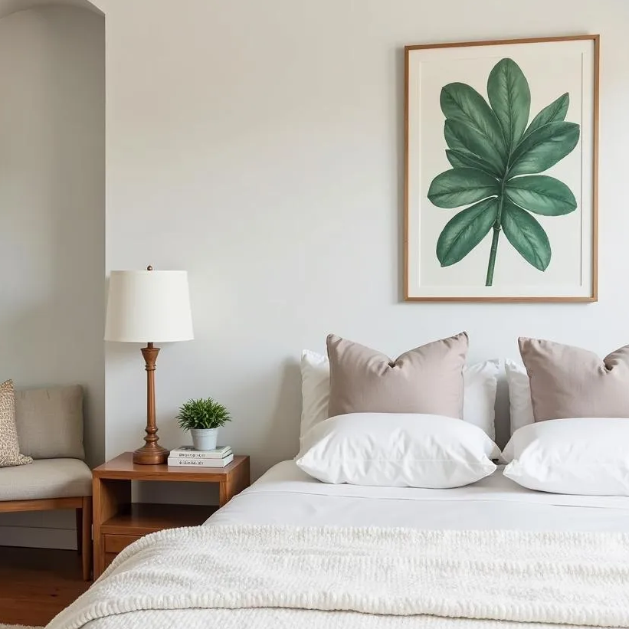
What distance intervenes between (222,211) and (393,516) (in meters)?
1.63

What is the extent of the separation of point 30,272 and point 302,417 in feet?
5.12

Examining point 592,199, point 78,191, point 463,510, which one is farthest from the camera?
point 78,191

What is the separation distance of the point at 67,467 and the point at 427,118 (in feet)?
6.82

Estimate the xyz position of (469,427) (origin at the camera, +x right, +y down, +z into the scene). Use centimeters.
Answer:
(51, 38, 302)

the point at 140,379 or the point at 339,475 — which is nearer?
the point at 339,475

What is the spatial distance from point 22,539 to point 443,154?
261cm

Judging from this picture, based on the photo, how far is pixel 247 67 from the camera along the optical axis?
3660 millimetres

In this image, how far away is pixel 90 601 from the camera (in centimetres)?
189

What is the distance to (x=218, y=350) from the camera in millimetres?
3725

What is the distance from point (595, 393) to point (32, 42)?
9.64 ft

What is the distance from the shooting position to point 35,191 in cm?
422

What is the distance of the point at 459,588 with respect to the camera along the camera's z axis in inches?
72.5

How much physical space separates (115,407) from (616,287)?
2055 millimetres

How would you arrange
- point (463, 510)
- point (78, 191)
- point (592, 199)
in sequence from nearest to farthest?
point (463, 510) < point (592, 199) < point (78, 191)

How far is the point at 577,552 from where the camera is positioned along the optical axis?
81.9 inches

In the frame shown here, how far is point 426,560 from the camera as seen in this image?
6.56 feet

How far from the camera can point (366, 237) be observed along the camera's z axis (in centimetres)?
360

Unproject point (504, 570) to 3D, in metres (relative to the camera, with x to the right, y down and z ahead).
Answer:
(0.41, 0.55, 1.95)

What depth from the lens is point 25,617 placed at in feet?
10.9

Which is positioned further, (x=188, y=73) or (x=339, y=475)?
(x=188, y=73)

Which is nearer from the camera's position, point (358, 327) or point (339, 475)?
point (339, 475)

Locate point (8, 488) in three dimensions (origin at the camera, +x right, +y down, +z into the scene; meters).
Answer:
(-1.25, 0.71, 3.68)
